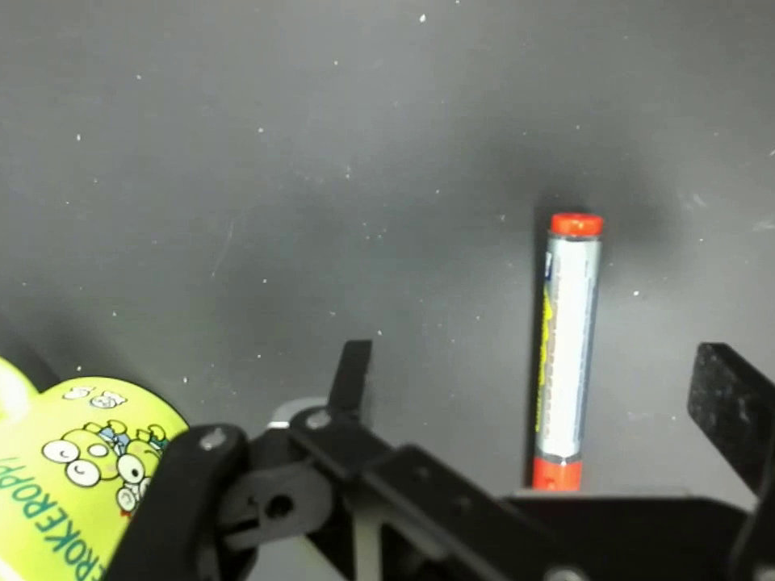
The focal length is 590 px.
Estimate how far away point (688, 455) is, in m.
0.24
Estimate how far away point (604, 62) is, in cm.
20.2
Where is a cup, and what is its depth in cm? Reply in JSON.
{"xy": [60, 485], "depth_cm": 18.5}
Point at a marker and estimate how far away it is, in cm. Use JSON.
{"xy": [569, 348], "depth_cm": 21.2}
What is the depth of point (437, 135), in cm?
21.2
